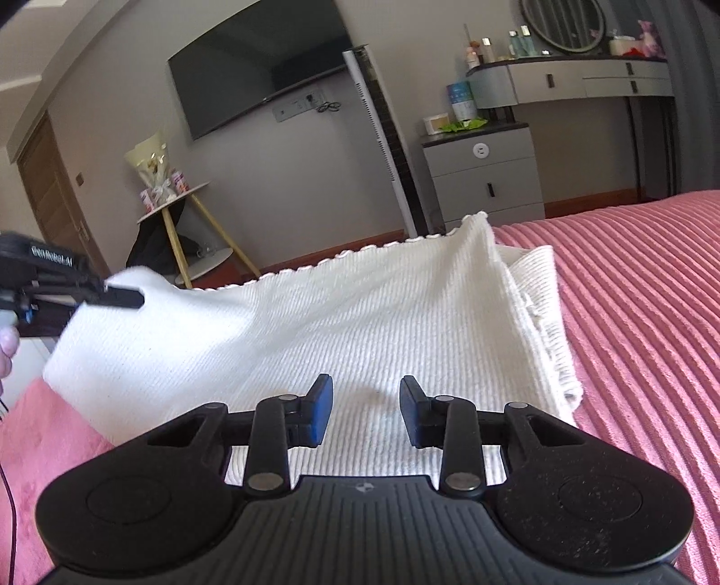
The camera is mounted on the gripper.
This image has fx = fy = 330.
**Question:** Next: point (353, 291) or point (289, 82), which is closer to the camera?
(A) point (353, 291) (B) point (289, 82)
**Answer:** A

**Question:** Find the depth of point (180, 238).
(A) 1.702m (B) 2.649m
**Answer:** A

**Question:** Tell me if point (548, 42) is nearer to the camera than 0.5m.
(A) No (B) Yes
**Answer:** A

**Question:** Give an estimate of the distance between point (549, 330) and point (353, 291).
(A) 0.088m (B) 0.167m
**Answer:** B

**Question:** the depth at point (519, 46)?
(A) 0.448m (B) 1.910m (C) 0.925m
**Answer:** C

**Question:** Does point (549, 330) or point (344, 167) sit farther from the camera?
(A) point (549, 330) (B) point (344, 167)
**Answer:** B

